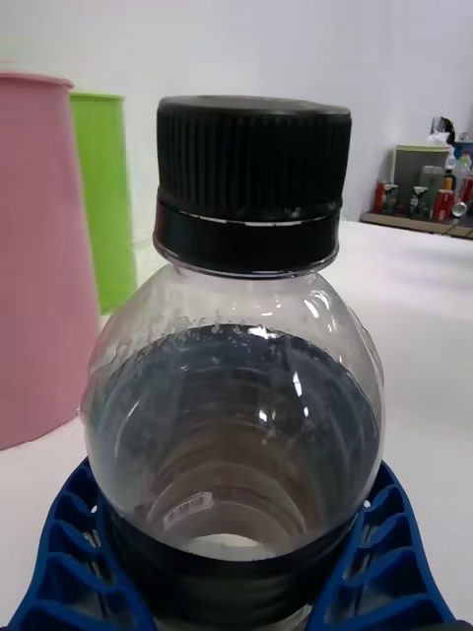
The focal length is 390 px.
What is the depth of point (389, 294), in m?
0.507
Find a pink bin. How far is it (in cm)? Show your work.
Location: (48, 303)
Opposite edges: (48, 78), (48, 431)
Size in the image = 431 - 78 = 353 px
Actual size ≈ 22.4 cm
Distance = focal length * actual size / size in the image = 390 * 22.4 / 353 = 24.7 cm
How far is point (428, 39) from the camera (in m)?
1.463
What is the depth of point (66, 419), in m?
0.284
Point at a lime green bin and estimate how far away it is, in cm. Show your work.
Location: (99, 125)
Opposite edges: (96, 94), (111, 309)
Size in the image = sqrt((111 - 96)^2 + (309 - 94)^2) = 216 px
Actual size ≈ 21.9 cm
Distance = focal length * actual size / size in the image = 390 * 21.9 / 216 = 39.5 cm
